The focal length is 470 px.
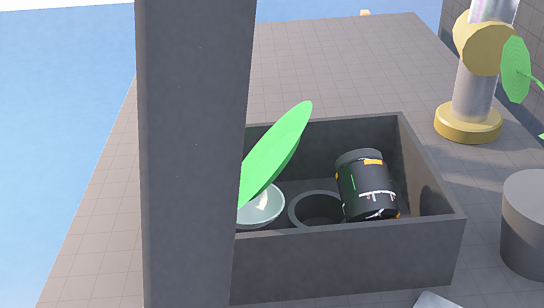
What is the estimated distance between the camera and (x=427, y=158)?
663 millimetres

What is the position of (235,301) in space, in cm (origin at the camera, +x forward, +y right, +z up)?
(61.4, -4.7, -19.2)

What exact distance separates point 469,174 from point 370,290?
325mm

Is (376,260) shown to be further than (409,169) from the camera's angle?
No

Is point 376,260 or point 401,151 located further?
point 401,151

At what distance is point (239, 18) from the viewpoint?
9.32 inches

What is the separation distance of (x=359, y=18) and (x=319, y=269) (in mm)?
1096

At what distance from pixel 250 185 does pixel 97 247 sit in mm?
264

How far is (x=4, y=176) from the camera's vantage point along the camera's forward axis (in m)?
2.380

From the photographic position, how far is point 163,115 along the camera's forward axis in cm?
25.3

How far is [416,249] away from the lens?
584 mm

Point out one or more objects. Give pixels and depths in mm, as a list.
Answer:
- jar (365, 187): 621 mm
- plate (272, 153): 682 mm

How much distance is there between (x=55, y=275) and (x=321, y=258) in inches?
15.27

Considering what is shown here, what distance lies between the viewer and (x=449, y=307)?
0.585 meters

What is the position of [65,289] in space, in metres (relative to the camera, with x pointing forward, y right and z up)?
(0.657, -0.288, -0.188)

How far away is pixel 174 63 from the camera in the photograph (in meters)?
0.237

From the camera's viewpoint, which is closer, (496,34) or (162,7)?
(162,7)

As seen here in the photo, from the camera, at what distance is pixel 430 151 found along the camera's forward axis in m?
0.881
